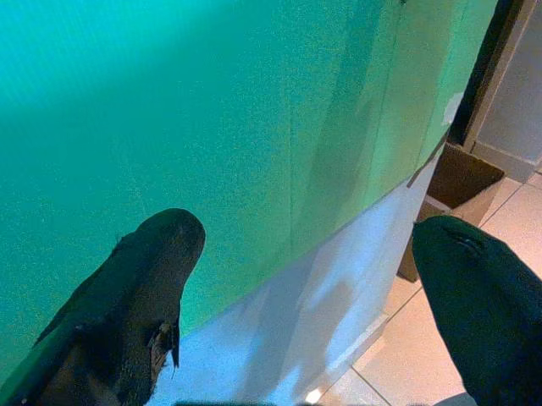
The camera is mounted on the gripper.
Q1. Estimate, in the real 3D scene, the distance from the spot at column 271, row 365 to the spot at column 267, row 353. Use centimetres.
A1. About 5.2 cm

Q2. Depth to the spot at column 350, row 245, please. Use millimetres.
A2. About 461 mm

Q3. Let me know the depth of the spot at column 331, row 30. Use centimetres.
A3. About 22.4 cm

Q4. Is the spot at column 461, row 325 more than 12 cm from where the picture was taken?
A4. No

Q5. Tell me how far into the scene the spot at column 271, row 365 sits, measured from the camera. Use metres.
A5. About 0.505 m

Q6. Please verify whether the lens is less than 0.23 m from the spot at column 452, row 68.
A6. No

